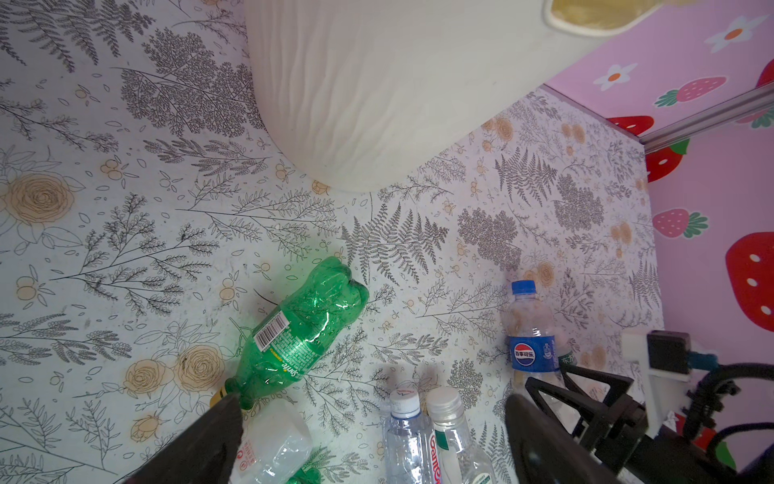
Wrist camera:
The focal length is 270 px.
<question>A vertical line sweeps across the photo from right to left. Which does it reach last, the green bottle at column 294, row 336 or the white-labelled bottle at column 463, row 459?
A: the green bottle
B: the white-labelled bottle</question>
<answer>A</answer>
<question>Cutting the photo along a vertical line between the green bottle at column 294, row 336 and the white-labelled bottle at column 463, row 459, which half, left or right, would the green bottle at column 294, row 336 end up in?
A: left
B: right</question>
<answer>A</answer>
